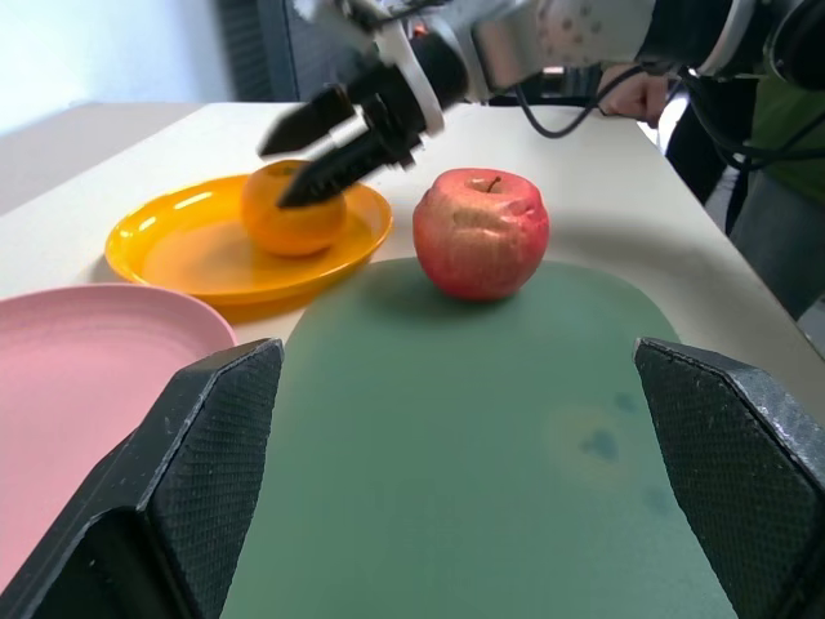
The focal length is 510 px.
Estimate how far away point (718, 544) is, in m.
0.072
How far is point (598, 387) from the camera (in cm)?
25.0
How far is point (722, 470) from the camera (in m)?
0.071
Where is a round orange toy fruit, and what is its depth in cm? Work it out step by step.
Position in the image: (290, 232)
Edge pixels: (241, 208), (344, 208)
Size in the image = 344 - 241 = 103 px
Real size ≈ 6.8 cm
Distance = focal length × real size / size in the image = 510 × 6.8 / 103 = 33.7 cm
